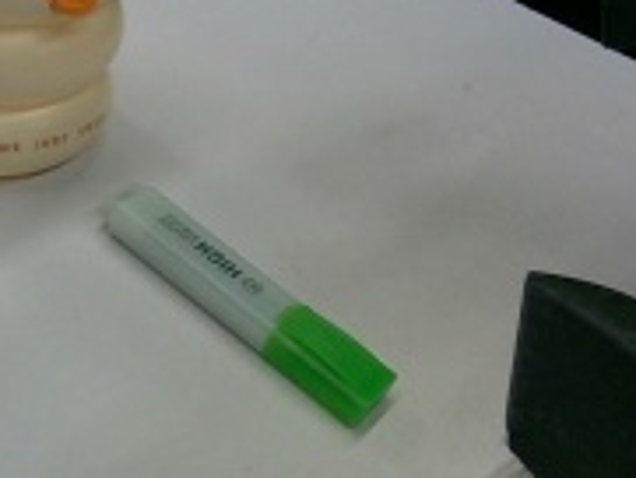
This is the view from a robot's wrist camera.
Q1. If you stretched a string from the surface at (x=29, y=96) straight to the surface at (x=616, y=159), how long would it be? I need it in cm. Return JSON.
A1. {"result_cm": 32.4}

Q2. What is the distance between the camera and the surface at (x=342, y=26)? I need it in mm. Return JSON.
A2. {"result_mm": 480}

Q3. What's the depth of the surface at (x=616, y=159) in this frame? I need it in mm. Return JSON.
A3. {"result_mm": 449}

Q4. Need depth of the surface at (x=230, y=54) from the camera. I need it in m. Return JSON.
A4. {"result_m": 0.412}

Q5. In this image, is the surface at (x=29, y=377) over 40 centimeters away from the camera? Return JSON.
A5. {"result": false}

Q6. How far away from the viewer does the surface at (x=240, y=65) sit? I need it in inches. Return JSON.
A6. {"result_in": 16.0}

